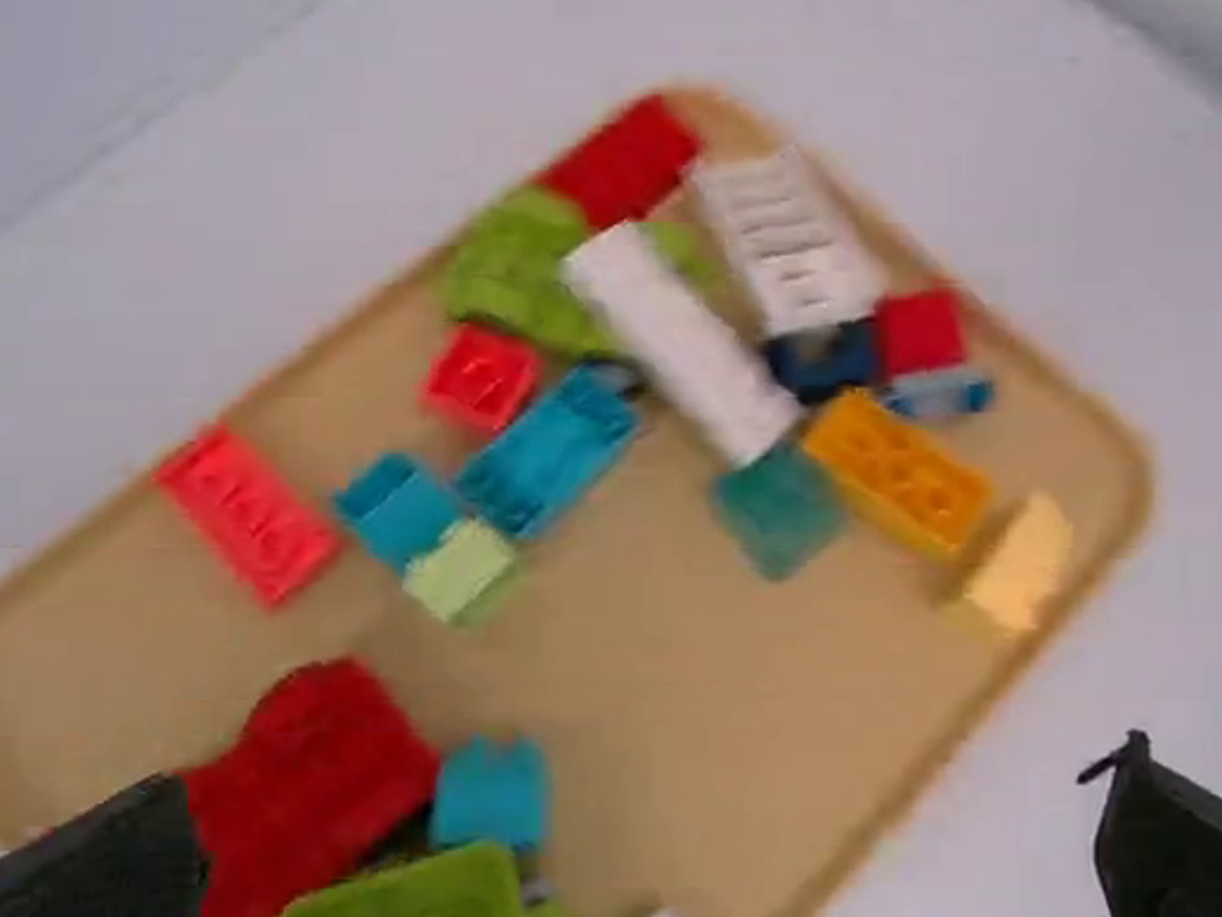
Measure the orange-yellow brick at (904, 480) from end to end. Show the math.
Actual span ≈ 6.7 cm
Opposite edges: (816, 418), (974, 530)
Apparent span = √((974 − 816)² + (530 − 418)²) = 194 px
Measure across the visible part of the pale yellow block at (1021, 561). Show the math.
Actual span ≈ 2.6 cm
Opposite edges: (995, 542), (1058, 589)
Apparent span = √((1058 − 995)² + (589 − 542)²) = 79 px
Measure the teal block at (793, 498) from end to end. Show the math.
Actual span ≈ 3.9 cm
Opposite edges: (738, 539), (826, 475)
Apparent span = √((826 − 738)² + (539 − 475)²) = 109 px
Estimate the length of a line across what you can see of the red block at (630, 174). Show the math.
Actual span ≈ 3.9 cm
Opposite edges: (595, 133), (656, 204)
Apparent span = √((656 − 595)² + (204 − 133)²) = 94 px
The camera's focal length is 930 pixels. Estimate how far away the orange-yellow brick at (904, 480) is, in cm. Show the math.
Distance from the camera = focal length × actual span ÷ apparent span = 930 × 6.7 ÷ 194 = 32.1 cm
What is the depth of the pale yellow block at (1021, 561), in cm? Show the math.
Distance from the camera = focal length × actual span ÷ apparent span = 930 × 2.6 ÷ 79 = 30.6 cm
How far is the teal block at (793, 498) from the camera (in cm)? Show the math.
Distance from the camera = focal length × actual span ÷ apparent span = 930 × 3.9 ÷ 109 = 33.3 cm
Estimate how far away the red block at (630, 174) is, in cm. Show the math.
Distance from the camera = focal length × actual span ÷ apparent span = 930 × 3.9 ÷ 94 = 38.6 cm
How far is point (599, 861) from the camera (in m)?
0.299
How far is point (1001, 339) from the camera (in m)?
0.367
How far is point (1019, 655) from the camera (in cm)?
32.8
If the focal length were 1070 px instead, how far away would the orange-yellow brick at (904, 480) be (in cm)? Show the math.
Distance from the camera = focal length × actual span ÷ apparent span = 1070 × 6.7 ÷ 194 = 37.0 cm
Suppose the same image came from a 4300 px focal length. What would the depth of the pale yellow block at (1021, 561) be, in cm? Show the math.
Distance from the camera = focal length × actual span ÷ apparent span = 4300 × 2.6 ÷ 79 = 141.5 cm
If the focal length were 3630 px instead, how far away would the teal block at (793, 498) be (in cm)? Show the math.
Distance from the camera = focal length × actual span ÷ apparent span = 3630 × 3.9 ÷ 109 = 129.9 cm
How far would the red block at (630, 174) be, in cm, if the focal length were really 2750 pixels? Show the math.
Distance from the camera = focal length × actual span ÷ apparent span = 2750 × 3.9 ÷ 94 = 114.1 cm
